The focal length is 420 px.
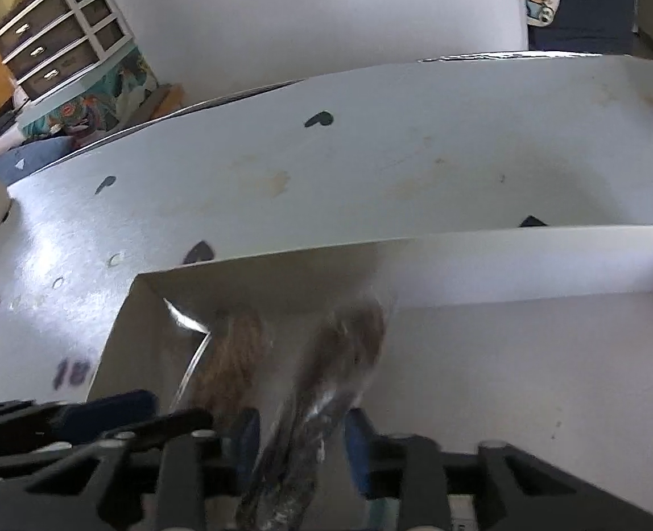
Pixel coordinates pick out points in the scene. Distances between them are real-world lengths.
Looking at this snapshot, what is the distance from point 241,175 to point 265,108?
11.4 cm

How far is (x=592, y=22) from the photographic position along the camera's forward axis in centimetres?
95.2

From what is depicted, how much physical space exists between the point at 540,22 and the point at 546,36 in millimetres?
54

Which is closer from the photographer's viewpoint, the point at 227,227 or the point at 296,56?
the point at 227,227

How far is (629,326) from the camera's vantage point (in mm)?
181

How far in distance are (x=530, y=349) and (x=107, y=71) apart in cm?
126.9

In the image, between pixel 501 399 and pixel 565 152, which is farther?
pixel 565 152

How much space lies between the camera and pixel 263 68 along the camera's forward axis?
48.18 inches

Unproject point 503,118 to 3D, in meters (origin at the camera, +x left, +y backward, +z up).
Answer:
(-0.148, -0.318, 0.125)

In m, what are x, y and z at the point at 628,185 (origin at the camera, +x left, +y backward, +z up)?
(-0.214, -0.242, 0.063)

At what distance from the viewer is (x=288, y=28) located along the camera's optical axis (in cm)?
111.3

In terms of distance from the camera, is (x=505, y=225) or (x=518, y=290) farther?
(x=505, y=225)

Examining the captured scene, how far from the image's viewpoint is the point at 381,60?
1165 millimetres

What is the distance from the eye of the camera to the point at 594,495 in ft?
0.19

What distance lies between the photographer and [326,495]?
0.527 feet

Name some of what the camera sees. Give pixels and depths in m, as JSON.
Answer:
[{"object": "worktop", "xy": [352, 173], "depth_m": 0.320}, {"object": "shallow white cardboard box", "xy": [523, 264], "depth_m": 0.192}]

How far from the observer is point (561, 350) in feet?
0.61

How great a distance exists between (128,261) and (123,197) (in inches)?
4.36
